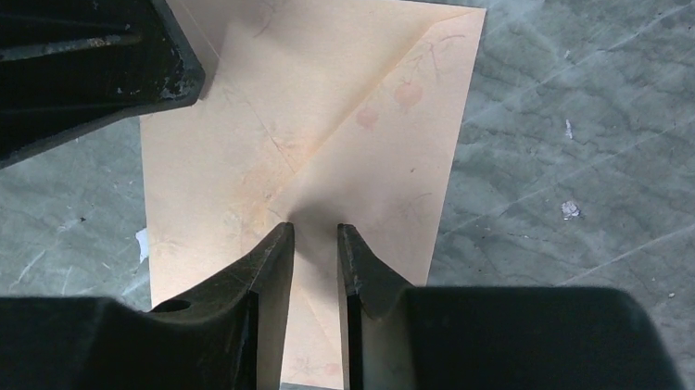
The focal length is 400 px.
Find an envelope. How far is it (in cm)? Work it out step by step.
Pixel: (310, 143)
Endpoints: (144, 165), (442, 203)
Span in pixels = sqrt((442 - 144)**2 + (203 - 165)**2) = 300 px
Actual span ~ 11.2 cm
Depth = focal length * actual span / span in pixels = 400 * 11.2 / 300 = 14.9 cm
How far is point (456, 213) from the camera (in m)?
0.147
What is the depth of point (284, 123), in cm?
14.0
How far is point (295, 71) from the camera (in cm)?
13.3
